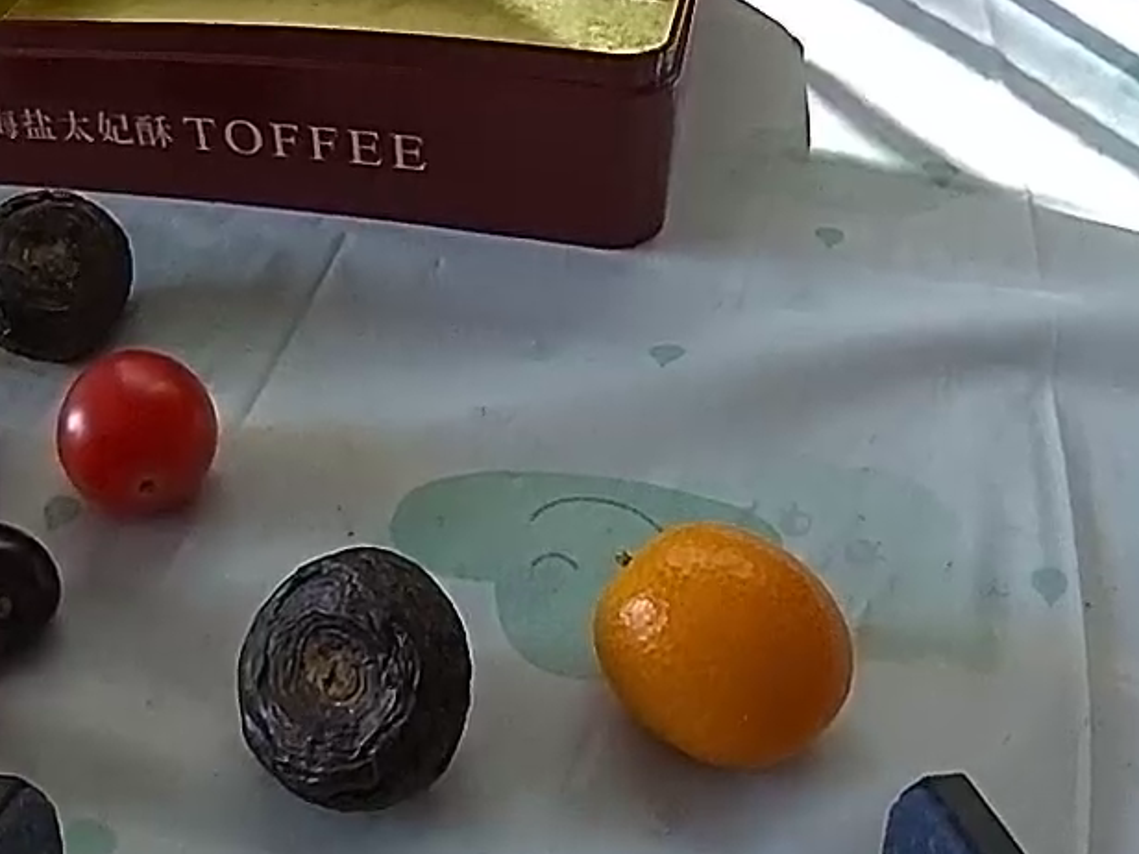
Carrying the red tomato at (x=135, y=416) to the dark fruit at (x=352, y=675) means a horizontal move to the right in the frame.
Looking at the image, the dark fruit at (x=352, y=675) is positioned relative to the red tomato at (x=135, y=416) in this vertical direction: down.
The orange fruit at (x=722, y=642) lies, in relation to the red tomato at (x=135, y=416), on the right side of it in the image.
Sliding the red tomato at (x=135, y=416) over to the orange fruit at (x=722, y=642) would move it in the image in this vertical direction: down.
